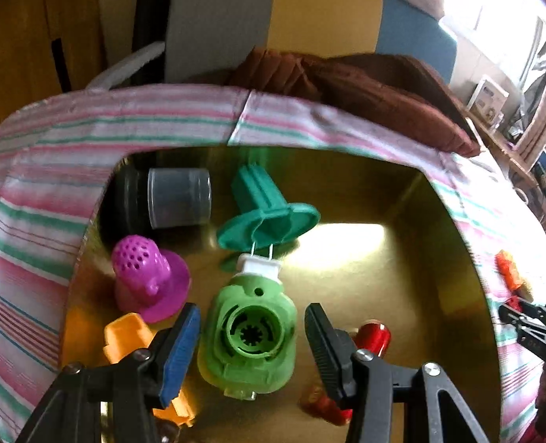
**Depth-wise, which is further back, the spot at pixel [147, 53] or the spot at pixel [342, 350]?**
spot at pixel [147, 53]

**Depth-wise, which is further back, the spot at pixel [81, 68] or the spot at pixel [434, 158]?**
spot at pixel [81, 68]

**Depth-wise, which is further back, the spot at pixel [438, 341] or the spot at pixel [182, 57]?**
spot at pixel [182, 57]

**In this photo, does the spot at pixel [190, 238] lie less than 40 centimeters from the point the shot was taken from?**
yes

**What's the 3D distance the spot at pixel [434, 158] to the spot at pixel [342, 350], in centimetres? Leave out the unit.**
41.5

**distance from the spot at pixel [81, 68] to the spot at pixel [147, 53], in centimetres? Leave out the unit.**
50.9

**Next, the distance between the spot at pixel [182, 57] and the spot at pixel [190, 238]. I need it in centimetres. Leave out the unit.**
86.7

